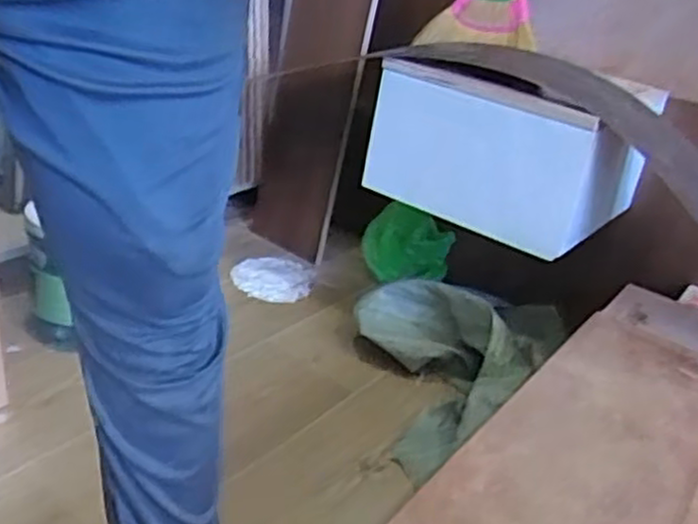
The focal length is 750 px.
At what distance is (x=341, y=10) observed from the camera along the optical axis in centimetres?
152.2

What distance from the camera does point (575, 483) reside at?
735 mm

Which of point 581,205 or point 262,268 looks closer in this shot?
point 581,205

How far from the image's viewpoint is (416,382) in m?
1.336

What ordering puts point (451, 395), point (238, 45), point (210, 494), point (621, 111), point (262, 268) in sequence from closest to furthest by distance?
1. point (238, 45)
2. point (210, 494)
3. point (621, 111)
4. point (451, 395)
5. point (262, 268)

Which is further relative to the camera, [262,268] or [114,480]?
[262,268]

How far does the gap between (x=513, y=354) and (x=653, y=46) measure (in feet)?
1.976

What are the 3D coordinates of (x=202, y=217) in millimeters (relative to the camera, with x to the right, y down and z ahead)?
(-110, -34, 562)

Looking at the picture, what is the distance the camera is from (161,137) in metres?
0.520

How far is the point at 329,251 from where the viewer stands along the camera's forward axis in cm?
165.2

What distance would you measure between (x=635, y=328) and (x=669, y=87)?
0.442 m

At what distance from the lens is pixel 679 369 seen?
3.513ft

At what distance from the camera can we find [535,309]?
1553 mm

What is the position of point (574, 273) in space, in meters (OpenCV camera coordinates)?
(0.445, 0.023, 1.495)

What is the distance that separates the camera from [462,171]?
49.35 inches

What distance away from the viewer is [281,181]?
1.691m

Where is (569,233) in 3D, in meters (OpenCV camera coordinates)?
(0.347, -0.045, 1.196)

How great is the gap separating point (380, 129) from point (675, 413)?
2.096 ft

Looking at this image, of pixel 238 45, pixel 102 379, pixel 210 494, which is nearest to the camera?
pixel 238 45

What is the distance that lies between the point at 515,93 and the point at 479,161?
12.1cm

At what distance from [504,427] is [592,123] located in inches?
20.29

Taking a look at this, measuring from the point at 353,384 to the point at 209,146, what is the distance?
2.846 feet

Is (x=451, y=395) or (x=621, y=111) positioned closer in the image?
(x=621, y=111)
